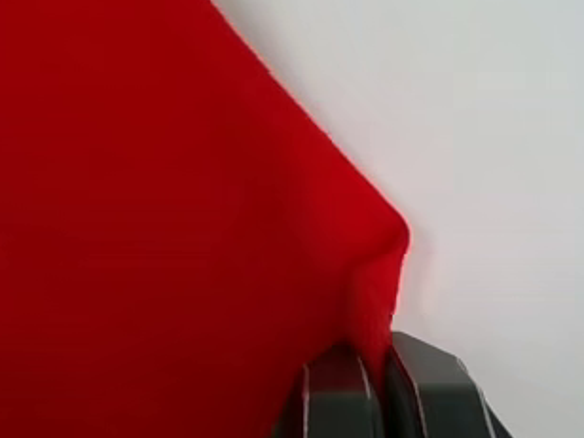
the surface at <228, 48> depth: 4.2 inches.
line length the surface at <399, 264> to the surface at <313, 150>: 0.8 inches.
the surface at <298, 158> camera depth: 4.0 inches.
